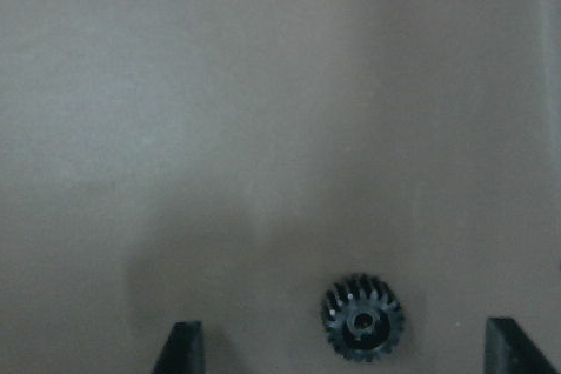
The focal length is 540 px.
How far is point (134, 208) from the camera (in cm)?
14.4
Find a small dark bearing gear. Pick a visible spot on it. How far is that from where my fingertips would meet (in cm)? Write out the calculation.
Where the fingertips would meet: pixel (341, 338), depth ≈ 16.0 cm
Small dark bearing gear: pixel (362, 314), depth ≈ 15.4 cm
Ahead = object depth − fingertip depth = 15.4 − 16.0 = -0.6 cm
Right of the fingertips ≈ 0.6 cm
Down from the fingertips ≈ -0.9 cm
Total distance = √(ahead² + right² + down²) = √((-0.6)² + 0.6² + (-0.9)²) = 1.2 cm
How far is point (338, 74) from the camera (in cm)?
14.2
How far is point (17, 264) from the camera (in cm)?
14.4
